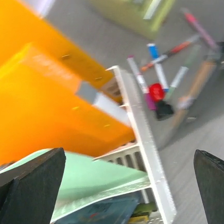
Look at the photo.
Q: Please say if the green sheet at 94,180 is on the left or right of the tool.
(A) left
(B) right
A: A
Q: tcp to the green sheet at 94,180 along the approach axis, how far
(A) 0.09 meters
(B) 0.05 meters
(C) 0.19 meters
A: A
